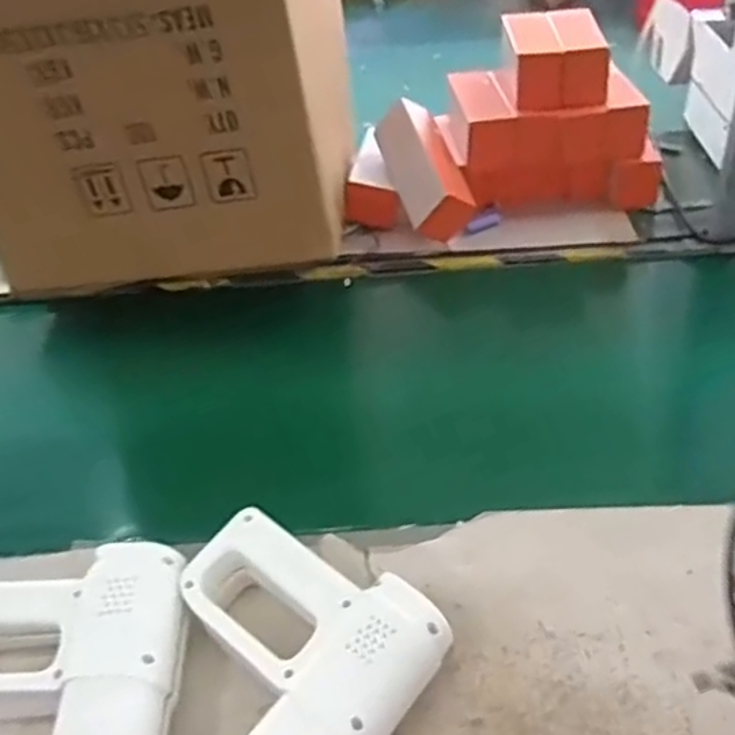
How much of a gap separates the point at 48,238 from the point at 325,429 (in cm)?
36.5

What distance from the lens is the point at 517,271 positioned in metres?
0.927

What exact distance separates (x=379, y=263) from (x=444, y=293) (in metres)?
0.089

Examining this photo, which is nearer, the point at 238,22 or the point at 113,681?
the point at 113,681

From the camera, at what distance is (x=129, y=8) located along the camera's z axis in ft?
2.465

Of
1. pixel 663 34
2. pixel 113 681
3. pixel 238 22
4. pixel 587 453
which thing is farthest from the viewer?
pixel 663 34

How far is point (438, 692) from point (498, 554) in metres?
0.123

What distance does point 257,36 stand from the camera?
763 mm

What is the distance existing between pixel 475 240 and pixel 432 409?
22.1cm

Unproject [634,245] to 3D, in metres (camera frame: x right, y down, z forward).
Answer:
(0.334, -0.150, 0.936)

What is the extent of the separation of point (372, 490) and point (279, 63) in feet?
1.576

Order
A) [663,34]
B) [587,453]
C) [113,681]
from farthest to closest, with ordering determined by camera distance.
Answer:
[663,34], [587,453], [113,681]

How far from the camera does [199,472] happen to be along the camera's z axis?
0.899 metres

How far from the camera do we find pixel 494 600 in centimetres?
55.2

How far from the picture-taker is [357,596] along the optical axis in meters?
0.519

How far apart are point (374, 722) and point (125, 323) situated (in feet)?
2.116

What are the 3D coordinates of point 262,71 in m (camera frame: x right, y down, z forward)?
(-0.098, -0.283, 0.780)

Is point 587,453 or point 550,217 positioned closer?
point 587,453

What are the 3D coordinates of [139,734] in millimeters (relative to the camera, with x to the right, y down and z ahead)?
(-138, 224, 466)

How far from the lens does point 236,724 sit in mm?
512

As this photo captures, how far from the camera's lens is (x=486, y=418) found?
0.935 meters

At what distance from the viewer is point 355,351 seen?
0.973 m
